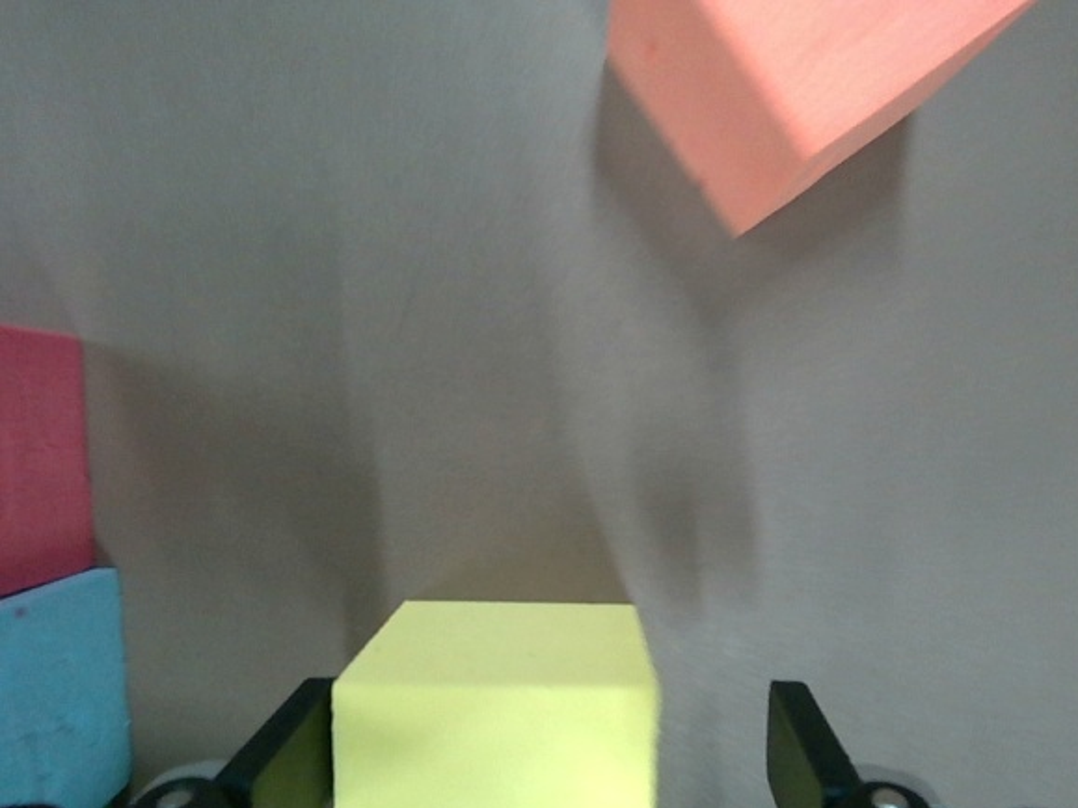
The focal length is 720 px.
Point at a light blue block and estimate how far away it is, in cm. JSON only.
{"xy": [64, 699], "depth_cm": 16.7}
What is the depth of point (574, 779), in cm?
12.8
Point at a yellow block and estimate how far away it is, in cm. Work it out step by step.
Position in the image: (494, 725)
Edge pixels: (334, 747), (654, 747)
Size in pixels = 654 - 334 = 320 px
True size ≈ 5.7 cm
Distance = focal length * true size / size in pixels = 720 * 5.7 / 320 = 12.8 cm
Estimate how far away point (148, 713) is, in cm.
19.1
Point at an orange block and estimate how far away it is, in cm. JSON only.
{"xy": [764, 92], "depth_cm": 12.9}
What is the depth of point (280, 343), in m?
0.186
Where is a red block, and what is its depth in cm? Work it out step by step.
Position in the image: (47, 538)
Edge pixels: (47, 334), (47, 581)
Size in pixels = 581 - 334 = 247 px
True size ≈ 6.0 cm
Distance = focal length * true size / size in pixels = 720 * 6.0 / 247 = 17.5 cm
